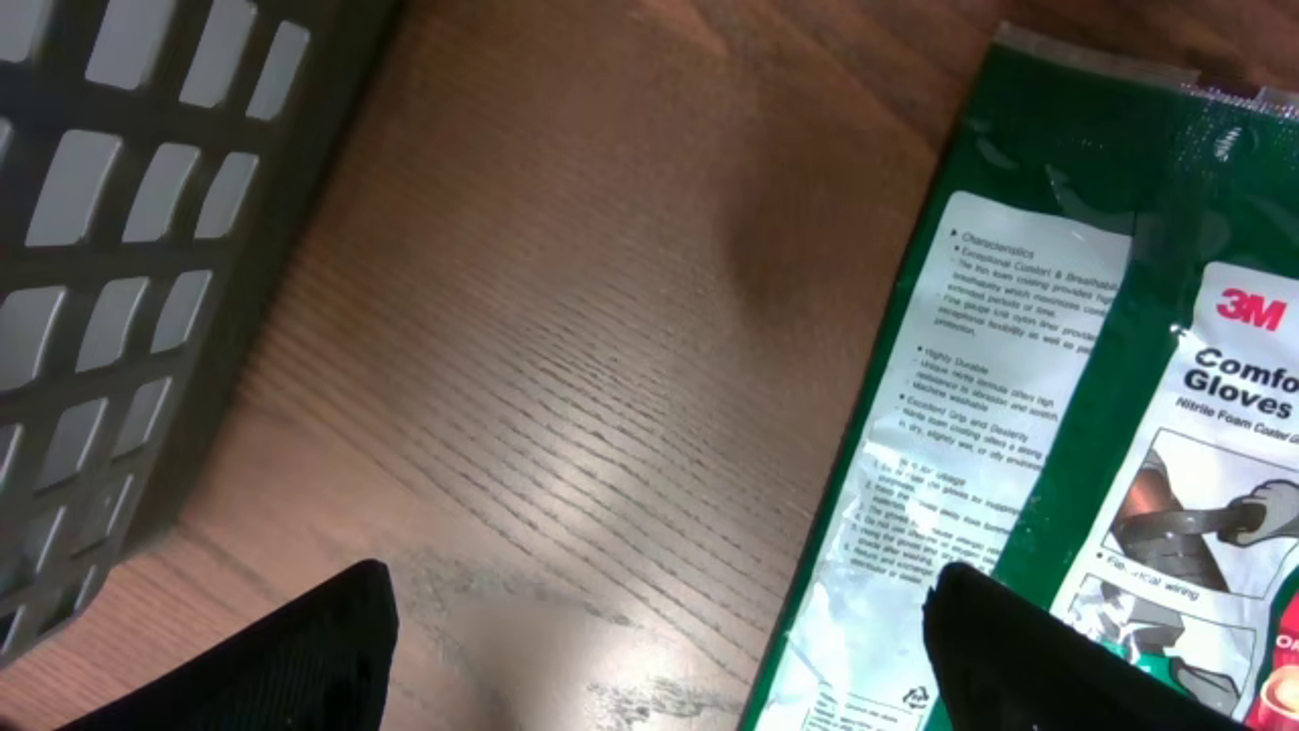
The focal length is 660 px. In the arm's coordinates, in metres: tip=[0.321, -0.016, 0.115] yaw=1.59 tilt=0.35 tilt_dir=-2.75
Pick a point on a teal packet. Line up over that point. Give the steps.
Teal packet: at (1070, 447)
Where the gripper would land: (701, 417)
Error right in the image ≈ 0.107 m
Error up in the image ≈ 0.000 m
Image right, in the arm's axes = (cos(yaw), sin(yaw)) = (cos(1.59), sin(1.59)) = (-0.019, 1.000)
Image up, in the arm's axes = (-sin(yaw), cos(yaw)) = (-1.000, -0.019)
Move = error right × image right + error up × image up = 0.107 × (-0.019, 1.000) + 0.000 × (-1.000, -0.019) = (-0.002, 0.107) m
Goal = tip + move = (0.321, -0.016) + (-0.002, 0.107) = (0.319, 0.091) m
Distance to move = √((-0.002)² + 0.107²) = 0.107 m
Lined up already (within 0.02 m)? 0.107 ≥ 0.02, so no
